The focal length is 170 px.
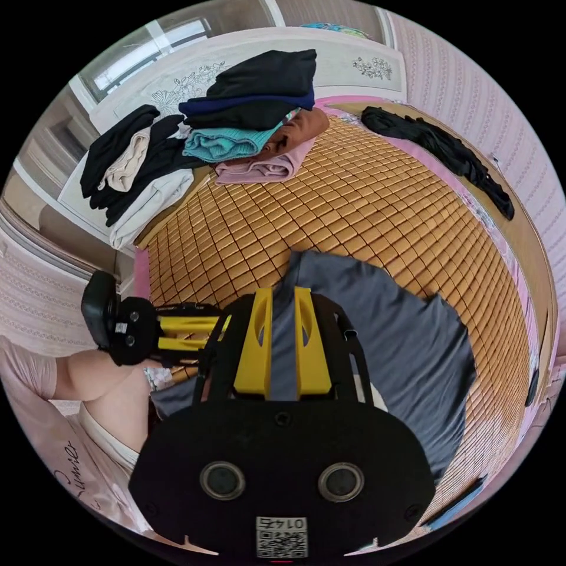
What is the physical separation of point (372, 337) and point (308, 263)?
0.147 meters

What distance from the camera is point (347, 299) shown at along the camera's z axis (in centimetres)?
23.2

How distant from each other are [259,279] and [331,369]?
8.53 inches

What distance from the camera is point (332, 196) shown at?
29.4cm

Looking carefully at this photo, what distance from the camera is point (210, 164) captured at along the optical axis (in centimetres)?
33.8

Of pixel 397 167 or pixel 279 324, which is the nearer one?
pixel 279 324

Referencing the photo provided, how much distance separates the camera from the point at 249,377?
62 millimetres

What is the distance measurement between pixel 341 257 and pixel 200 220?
320 mm

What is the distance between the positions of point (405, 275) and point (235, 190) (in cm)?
40.2

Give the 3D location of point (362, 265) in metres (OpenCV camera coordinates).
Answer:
(0.124, -0.039, 0.240)

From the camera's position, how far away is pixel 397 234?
248 millimetres

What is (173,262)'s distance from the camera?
0.316 meters

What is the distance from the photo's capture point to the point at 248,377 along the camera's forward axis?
0.203 feet

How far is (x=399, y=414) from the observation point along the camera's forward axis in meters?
0.168

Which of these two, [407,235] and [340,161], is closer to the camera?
[407,235]

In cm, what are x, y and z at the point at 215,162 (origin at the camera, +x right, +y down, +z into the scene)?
(-17.6, -32.9, 33.3)

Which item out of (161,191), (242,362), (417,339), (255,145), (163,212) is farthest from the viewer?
(163,212)

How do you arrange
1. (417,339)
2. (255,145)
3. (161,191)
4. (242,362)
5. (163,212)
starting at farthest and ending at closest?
(163,212)
(161,191)
(255,145)
(417,339)
(242,362)

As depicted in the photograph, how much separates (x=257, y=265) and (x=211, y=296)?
0.319ft

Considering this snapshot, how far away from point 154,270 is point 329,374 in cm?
43.1

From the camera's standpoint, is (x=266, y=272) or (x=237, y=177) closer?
(x=266, y=272)

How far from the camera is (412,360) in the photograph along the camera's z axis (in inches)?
7.46

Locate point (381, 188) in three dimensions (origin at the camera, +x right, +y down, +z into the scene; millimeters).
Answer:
(215, -221, 285)
